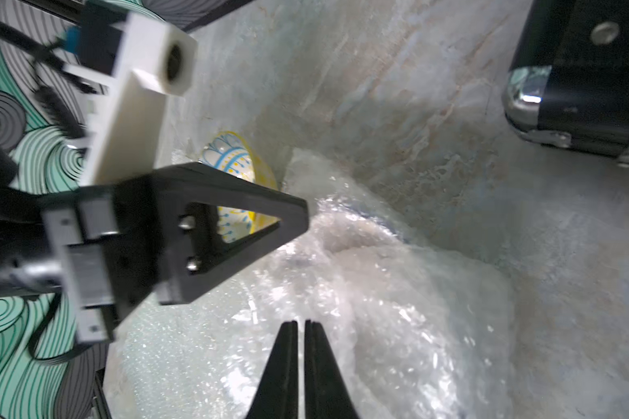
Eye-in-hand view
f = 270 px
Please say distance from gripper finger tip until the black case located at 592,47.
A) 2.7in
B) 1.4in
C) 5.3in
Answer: C
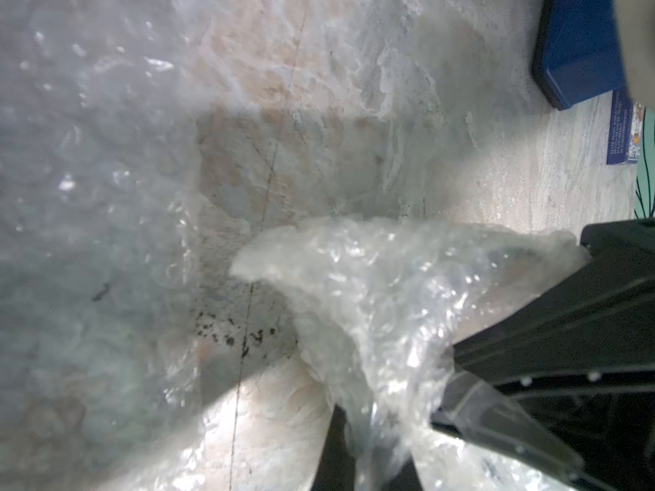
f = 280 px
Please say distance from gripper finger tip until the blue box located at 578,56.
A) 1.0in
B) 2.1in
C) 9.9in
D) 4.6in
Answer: C
